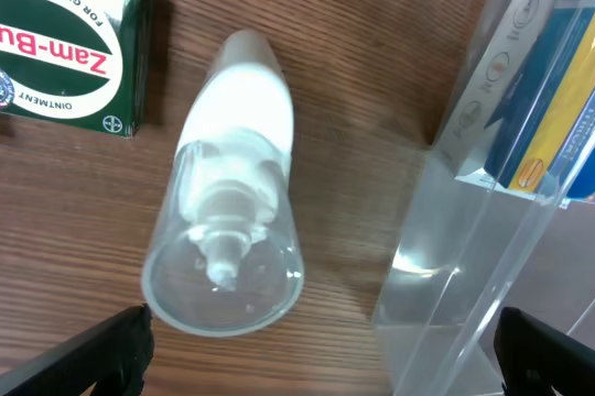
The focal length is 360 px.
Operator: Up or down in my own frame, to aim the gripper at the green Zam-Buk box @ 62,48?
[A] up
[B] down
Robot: [A]
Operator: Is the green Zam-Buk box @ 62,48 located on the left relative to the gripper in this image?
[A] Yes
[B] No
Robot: [A]
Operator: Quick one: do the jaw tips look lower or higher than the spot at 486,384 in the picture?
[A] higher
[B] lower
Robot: [A]
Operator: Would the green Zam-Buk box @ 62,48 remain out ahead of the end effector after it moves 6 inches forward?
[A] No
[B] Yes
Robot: [A]
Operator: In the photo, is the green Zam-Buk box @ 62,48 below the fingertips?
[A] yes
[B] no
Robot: [B]
